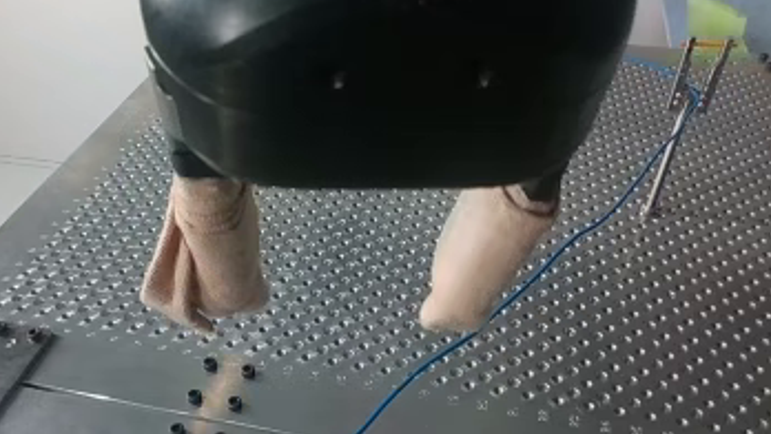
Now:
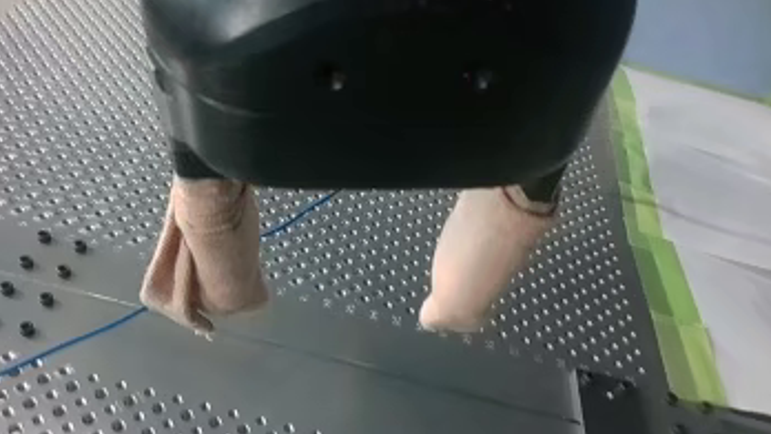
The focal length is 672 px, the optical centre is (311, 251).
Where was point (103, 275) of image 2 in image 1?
[276, 404]
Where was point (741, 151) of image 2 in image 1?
out of view
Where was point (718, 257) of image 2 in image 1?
out of view
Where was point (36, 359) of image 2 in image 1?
out of view
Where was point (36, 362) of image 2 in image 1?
out of view
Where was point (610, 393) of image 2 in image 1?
out of view
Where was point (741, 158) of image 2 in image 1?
out of view
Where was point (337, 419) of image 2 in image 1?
out of view
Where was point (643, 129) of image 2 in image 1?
out of view
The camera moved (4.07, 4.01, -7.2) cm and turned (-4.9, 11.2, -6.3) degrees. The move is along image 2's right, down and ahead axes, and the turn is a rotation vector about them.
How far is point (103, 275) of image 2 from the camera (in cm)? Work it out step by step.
In image 1: (276, 404)
Lens distortion: small
With the camera's turn undone = (276, 404) rotated by (4.9, -11.2, 6.3) degrees = (129, 336)
Disparity in y = 336 - 275 = 61 px
Pixels from centre = 336 - 251 = 85 px
Depth = (focal length * move down - pixels from centre * move ahead) / disparity = (672 * 4.01 - 85 * (-7.2)) / 61 = (2694.72 - (-612)) / 61 = 3306.72 / 61 = 54.2 cm
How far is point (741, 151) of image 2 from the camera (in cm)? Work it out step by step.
In image 1: out of view, so can't triangulate
Depth by eye ≈ 89.9 cm
